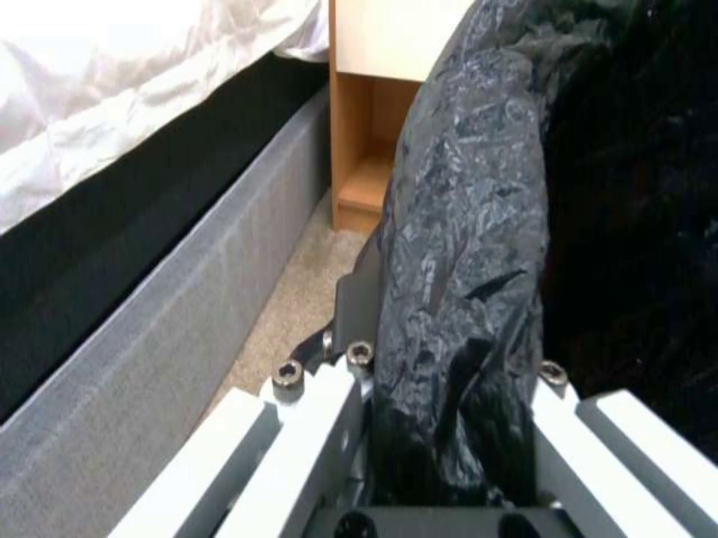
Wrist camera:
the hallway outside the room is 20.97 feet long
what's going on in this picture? a gripper with white fingers is at some shiny black plastic on a carpeted floor, with a grey bed base and a wooden cabinet nearby.
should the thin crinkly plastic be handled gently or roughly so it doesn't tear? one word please gently
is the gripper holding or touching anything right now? yeah, it looks like it's holding some crinkled black plastic between its fingers.
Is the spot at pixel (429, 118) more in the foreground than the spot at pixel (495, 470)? nope
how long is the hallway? the hallway is 20.97 feet long.
